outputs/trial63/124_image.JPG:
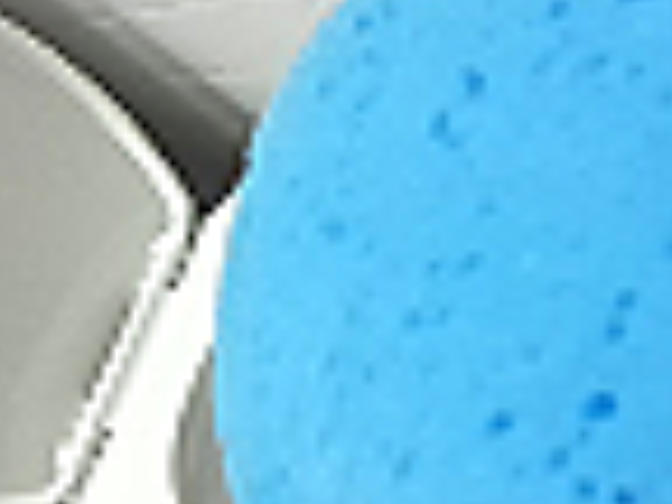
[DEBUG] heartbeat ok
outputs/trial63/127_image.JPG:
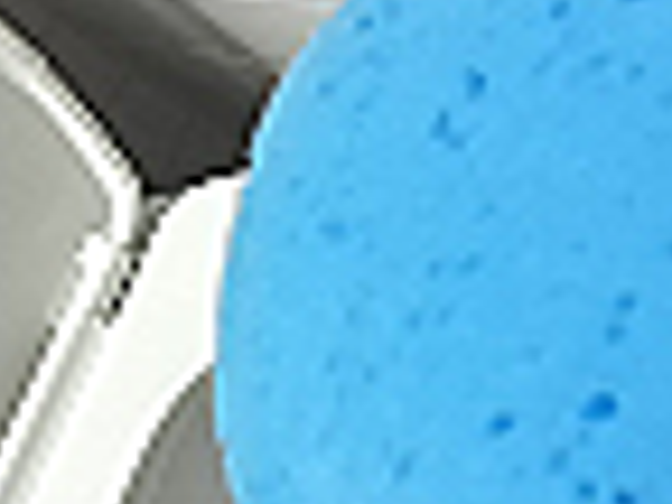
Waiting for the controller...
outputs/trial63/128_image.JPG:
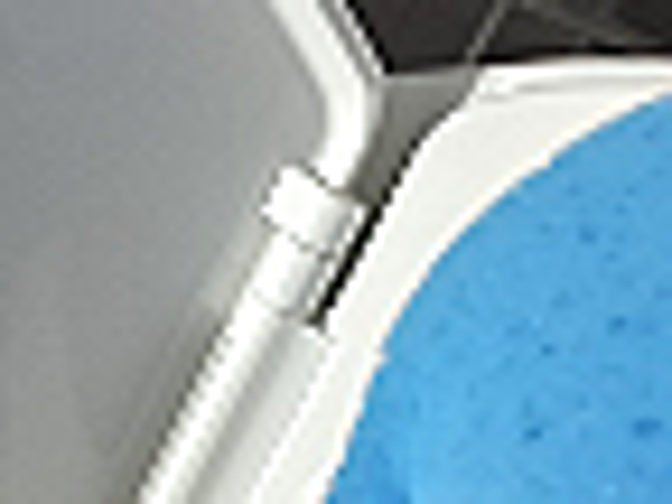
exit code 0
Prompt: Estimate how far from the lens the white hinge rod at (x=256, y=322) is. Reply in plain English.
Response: 25.8 cm from the camera.

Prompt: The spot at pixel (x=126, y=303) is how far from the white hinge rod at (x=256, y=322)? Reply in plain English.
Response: Just about 4.1 cm.

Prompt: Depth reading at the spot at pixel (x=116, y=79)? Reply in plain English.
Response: It's 22.6 cm away.

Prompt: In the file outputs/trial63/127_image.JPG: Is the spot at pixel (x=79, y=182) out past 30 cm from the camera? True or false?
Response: True

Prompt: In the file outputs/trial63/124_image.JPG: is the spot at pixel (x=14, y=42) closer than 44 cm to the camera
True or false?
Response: False

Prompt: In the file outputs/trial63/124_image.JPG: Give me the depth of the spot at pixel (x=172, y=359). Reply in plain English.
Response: About 64.3 cm.

